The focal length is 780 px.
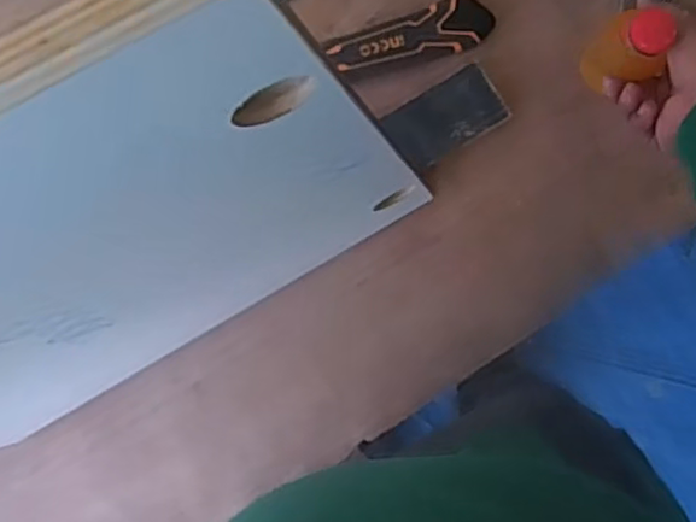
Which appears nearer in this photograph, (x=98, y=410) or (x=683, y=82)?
(x=683, y=82)

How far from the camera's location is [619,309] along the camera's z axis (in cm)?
122.1

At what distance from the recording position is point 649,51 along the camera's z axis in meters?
0.48

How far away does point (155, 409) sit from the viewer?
0.72 meters

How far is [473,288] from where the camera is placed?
680mm

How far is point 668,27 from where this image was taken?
46.4 centimetres

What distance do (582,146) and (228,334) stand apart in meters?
0.34

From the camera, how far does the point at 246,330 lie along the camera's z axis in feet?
2.33

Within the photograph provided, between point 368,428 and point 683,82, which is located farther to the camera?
point 368,428

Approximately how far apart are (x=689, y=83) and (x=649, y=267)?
759 mm

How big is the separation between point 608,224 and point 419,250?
16.6 centimetres

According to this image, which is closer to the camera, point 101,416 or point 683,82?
point 683,82

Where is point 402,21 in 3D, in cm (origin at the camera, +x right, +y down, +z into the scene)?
(4.7, -20.7, 66.1)

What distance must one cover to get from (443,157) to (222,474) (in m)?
0.32

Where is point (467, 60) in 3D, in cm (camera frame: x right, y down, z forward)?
(10.2, -17.2, 65.2)

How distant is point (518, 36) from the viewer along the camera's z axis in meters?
0.66

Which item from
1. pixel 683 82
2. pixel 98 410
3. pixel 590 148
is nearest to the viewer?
pixel 683 82

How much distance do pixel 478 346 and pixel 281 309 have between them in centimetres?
17.0

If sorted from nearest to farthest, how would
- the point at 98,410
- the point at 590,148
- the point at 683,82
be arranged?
1. the point at 683,82
2. the point at 590,148
3. the point at 98,410

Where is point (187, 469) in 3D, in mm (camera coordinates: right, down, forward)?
(-123, 170, 730)

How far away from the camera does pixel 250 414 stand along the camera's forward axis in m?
0.72

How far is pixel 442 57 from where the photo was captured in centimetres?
65.6

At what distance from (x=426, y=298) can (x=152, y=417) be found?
0.24m
